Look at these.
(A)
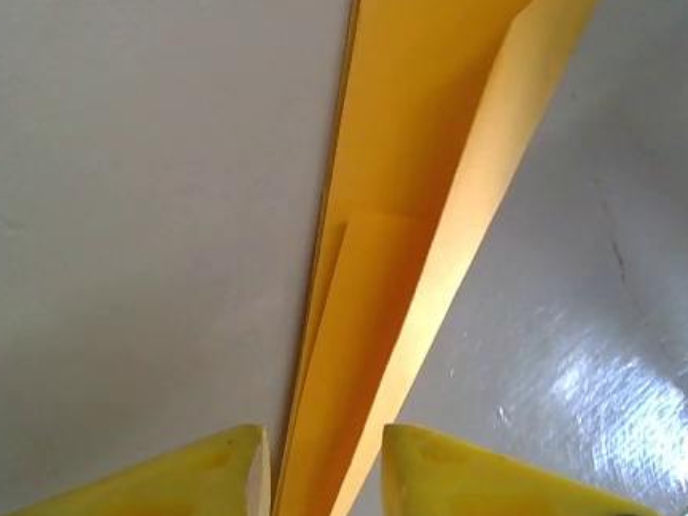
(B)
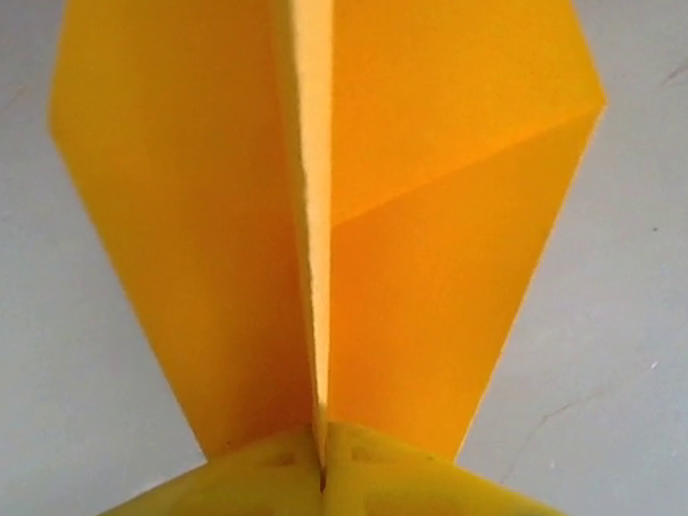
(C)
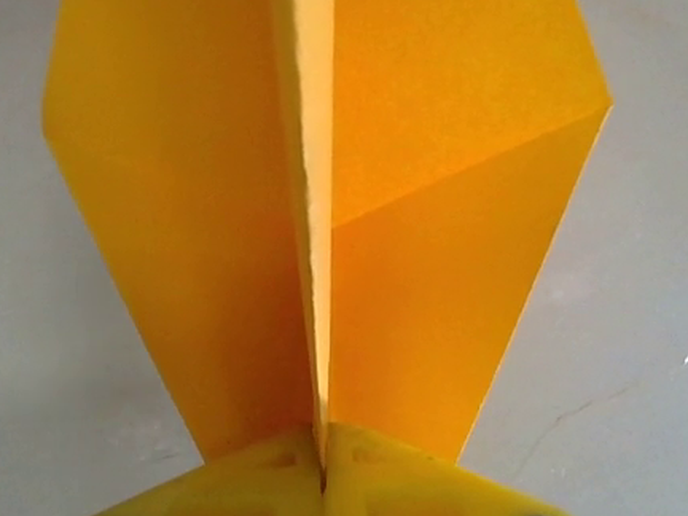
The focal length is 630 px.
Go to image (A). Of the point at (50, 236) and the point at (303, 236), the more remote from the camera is the point at (303, 236).
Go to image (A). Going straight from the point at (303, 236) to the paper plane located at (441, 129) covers 3.9 centimeters.
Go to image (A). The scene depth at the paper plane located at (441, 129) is 13.3 centimeters.
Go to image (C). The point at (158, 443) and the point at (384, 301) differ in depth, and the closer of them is the point at (384, 301).
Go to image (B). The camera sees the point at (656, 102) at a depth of 15.3 centimeters.
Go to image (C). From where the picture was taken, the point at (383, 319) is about 8.9 centimeters away.
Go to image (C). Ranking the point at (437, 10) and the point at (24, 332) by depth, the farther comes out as the point at (24, 332).
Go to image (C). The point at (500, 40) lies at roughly 7.7 centimeters from the camera.
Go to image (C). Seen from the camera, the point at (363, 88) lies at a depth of 7.7 centimeters.
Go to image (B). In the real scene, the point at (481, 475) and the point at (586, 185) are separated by 7.7 centimeters, point to point.
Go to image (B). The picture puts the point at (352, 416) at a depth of 9.7 centimeters.
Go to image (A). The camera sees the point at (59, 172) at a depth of 9.2 centimeters.
